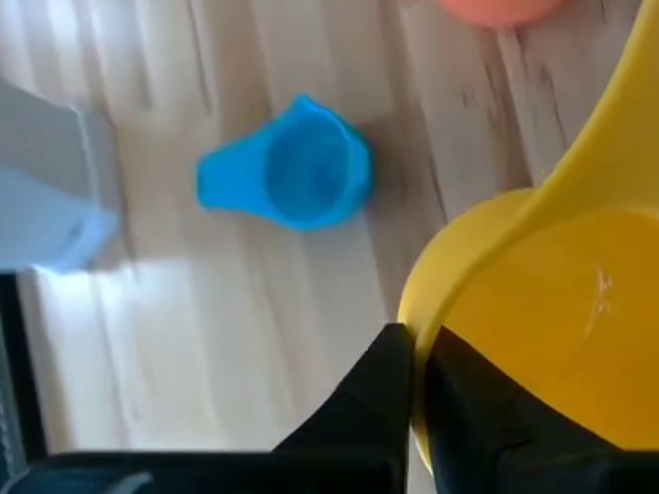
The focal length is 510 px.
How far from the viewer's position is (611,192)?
8.7 centimetres

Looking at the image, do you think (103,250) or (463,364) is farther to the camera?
(103,250)

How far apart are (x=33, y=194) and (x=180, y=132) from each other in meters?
0.093

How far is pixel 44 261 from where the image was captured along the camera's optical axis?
14.22 inches

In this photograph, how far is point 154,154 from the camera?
14.01 inches

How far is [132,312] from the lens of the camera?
1.217 feet

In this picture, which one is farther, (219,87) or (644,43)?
(219,87)

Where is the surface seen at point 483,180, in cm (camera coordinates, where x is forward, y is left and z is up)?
(24.3, -7.5, 3.2)

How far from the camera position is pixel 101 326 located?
388mm

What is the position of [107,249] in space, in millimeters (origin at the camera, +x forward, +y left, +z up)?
(382, 160, -2)

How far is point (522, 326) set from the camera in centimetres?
12.5

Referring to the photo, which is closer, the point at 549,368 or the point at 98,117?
the point at 549,368

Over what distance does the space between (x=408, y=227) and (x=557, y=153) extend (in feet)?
0.264

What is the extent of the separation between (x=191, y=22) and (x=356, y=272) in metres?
0.197

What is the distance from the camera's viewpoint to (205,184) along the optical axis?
31.8 centimetres

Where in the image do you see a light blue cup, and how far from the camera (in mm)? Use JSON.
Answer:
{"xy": [285, 165], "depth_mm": 279}

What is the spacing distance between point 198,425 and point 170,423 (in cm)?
2.6

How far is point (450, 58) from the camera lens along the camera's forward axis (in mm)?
251
